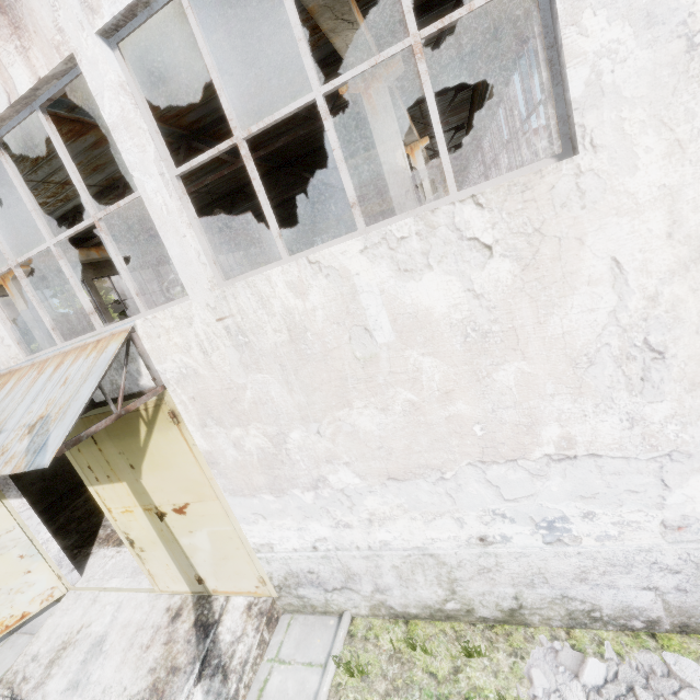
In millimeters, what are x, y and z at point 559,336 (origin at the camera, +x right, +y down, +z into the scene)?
(1947, -123, 3264)

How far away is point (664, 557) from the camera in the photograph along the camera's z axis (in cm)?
378

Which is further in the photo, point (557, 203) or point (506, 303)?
point (506, 303)

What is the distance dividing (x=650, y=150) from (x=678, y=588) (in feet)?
14.8

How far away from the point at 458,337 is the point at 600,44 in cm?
240

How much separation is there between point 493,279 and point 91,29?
14.9 feet

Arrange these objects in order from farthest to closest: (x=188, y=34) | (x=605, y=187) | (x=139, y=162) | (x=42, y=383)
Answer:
(x=188, y=34) → (x=42, y=383) → (x=139, y=162) → (x=605, y=187)

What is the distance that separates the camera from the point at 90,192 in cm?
1209

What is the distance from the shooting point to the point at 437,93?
14455mm

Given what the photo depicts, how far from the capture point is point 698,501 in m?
3.47

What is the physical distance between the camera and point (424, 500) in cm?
436

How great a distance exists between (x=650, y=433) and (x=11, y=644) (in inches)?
484

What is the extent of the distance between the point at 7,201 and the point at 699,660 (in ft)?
57.3

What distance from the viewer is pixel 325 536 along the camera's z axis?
506 cm

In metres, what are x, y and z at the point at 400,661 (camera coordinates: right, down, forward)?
(0.69, 4.22, 4.77)

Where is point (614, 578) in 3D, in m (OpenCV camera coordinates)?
(3.04, 2.63, 4.04)

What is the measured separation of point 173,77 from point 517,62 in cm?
774

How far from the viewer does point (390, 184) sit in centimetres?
711

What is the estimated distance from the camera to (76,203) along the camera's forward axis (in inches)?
492

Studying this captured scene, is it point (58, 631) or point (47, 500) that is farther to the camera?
point (47, 500)

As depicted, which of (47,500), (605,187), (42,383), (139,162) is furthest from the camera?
(47,500)

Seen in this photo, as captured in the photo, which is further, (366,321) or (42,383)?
(42,383)

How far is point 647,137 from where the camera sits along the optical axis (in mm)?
2604
